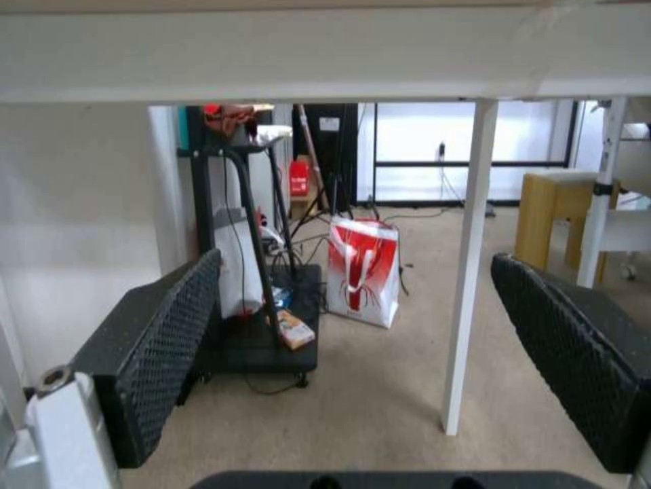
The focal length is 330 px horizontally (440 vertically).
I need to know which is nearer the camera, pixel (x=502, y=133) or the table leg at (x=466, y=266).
The table leg at (x=466, y=266).
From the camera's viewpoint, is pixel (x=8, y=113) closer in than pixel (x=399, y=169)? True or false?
True.
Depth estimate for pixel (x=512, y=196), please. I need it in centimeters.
298.5 centimeters.
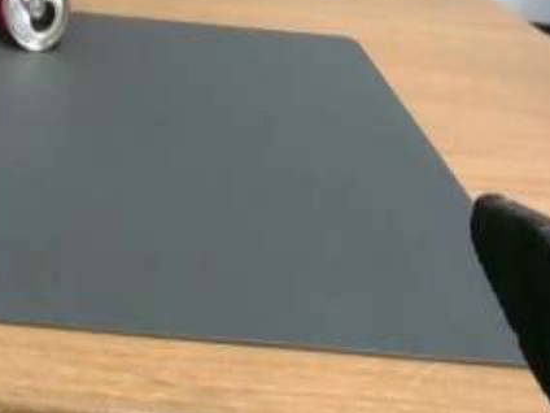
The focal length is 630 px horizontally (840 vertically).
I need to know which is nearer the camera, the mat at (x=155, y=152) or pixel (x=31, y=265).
Pixel (x=31, y=265).
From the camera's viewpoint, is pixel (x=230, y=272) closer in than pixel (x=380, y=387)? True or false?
False.
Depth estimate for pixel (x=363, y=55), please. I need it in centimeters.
57.4 centimeters.
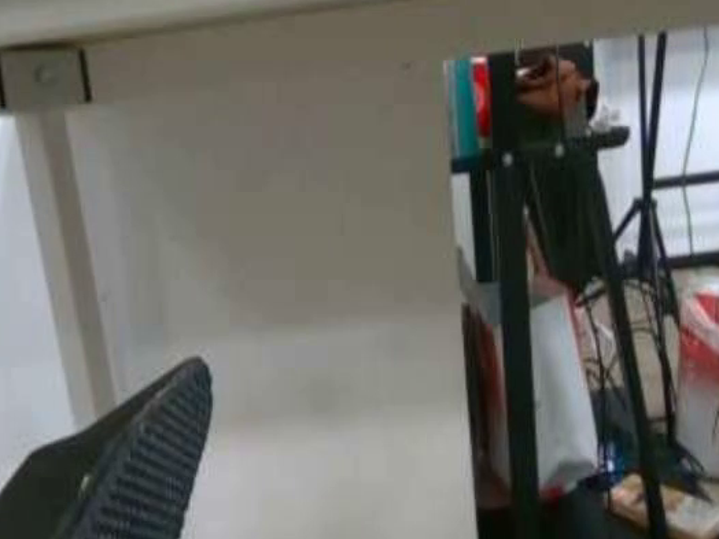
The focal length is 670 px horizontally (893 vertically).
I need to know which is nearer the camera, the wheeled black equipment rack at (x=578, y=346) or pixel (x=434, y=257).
Pixel (x=434, y=257).
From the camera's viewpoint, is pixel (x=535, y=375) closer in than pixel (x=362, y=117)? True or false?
False.
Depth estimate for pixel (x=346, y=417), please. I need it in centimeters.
87.2 centimeters.
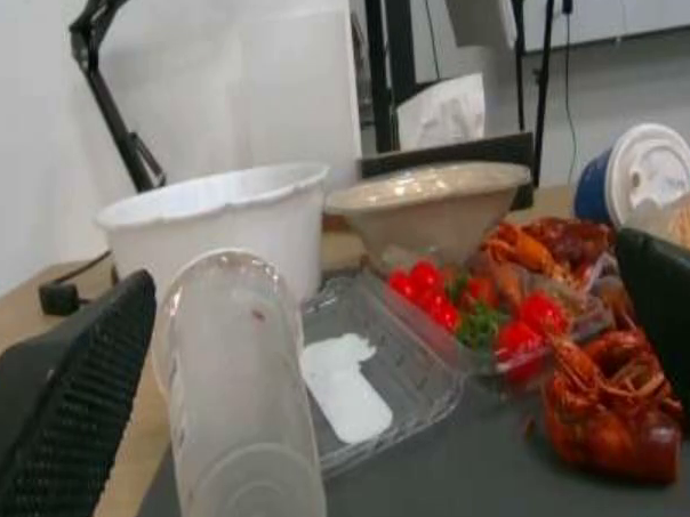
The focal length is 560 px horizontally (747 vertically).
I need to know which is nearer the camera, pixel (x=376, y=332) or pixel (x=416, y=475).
Pixel (x=416, y=475).
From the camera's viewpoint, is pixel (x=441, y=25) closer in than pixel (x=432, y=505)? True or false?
False.
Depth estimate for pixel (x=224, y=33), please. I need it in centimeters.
79.1 centimeters.
